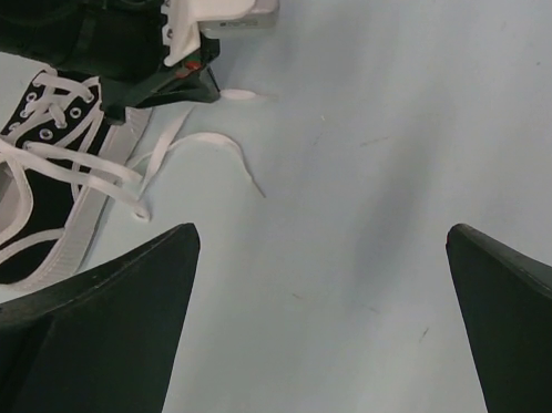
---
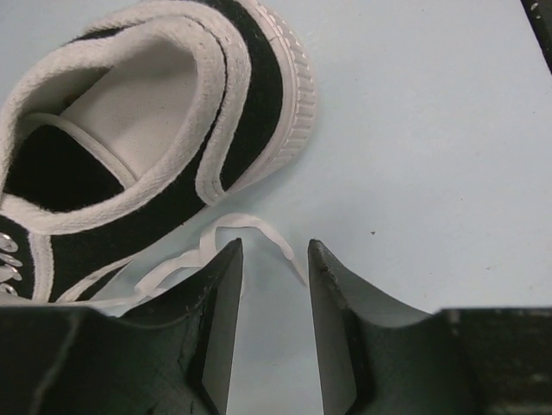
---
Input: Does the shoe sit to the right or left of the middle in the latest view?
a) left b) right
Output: a
